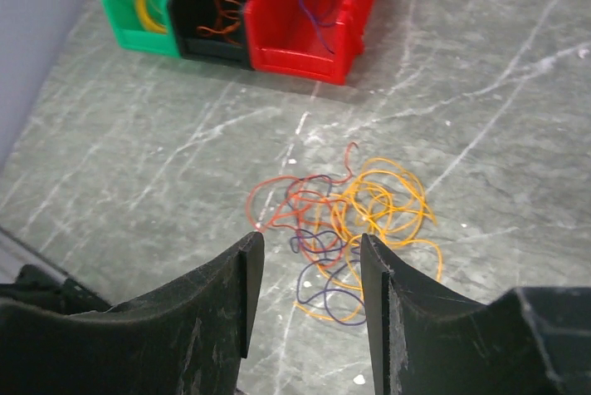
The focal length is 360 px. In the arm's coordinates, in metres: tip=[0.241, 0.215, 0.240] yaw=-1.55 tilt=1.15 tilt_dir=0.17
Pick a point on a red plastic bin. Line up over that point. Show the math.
Red plastic bin: at (275, 46)
Where the gripper would land: (394, 272)
Gap right in the picture ≈ -0.127 m
Gap up in the picture ≈ 0.275 m
Picture right, in the arm's axes = (cos(yaw), sin(yaw)) = (cos(-1.55), sin(-1.55)) = (0.021, -1.000)
Picture up, in the arm's axes = (-sin(yaw), cos(yaw)) = (1.000, 0.021)
Move = gap right × picture right + gap up × picture up = -0.127 × (0.021, -1.000) + 0.275 × (1.000, 0.021) = (0.272, 0.133) m
Target = tip + move = (0.241, 0.215) + (0.272, 0.133) = (0.513, 0.348) m
Distance to move = √(0.272² + 0.133²) = 0.303 m
Lined up to begin with (within 0.02 m)? 0.303 ≥ 0.02, so no
